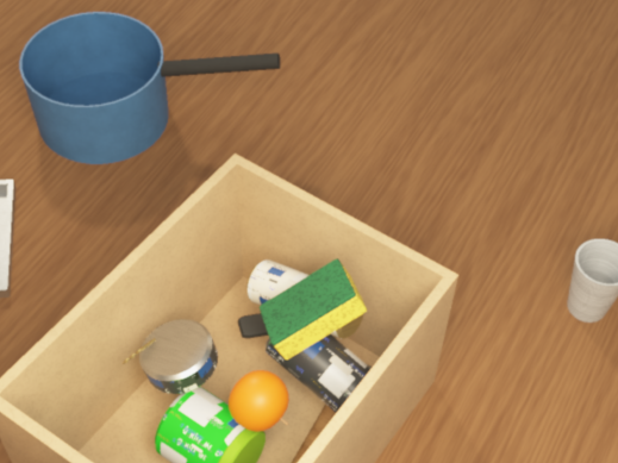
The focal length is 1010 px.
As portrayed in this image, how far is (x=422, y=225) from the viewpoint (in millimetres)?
1402

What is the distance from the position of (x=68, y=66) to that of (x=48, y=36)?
7.1 centimetres

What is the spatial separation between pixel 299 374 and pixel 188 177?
1.345ft

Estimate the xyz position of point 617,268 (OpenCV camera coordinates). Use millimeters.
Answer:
(392, 47, 1279)

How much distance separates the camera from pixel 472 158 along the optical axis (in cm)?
148.4

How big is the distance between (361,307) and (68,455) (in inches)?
13.12

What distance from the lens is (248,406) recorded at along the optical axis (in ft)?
3.491

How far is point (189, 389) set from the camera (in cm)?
112.1

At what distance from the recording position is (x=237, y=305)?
51.45 inches

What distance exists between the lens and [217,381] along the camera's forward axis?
1234 mm

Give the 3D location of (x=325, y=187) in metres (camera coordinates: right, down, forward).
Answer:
(0.024, -0.063, 1.443)

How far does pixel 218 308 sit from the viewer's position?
130.3 centimetres

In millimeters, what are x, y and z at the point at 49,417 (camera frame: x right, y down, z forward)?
(-278, 199, 1075)

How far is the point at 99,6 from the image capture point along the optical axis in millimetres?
1687

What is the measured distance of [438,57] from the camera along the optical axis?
1623mm
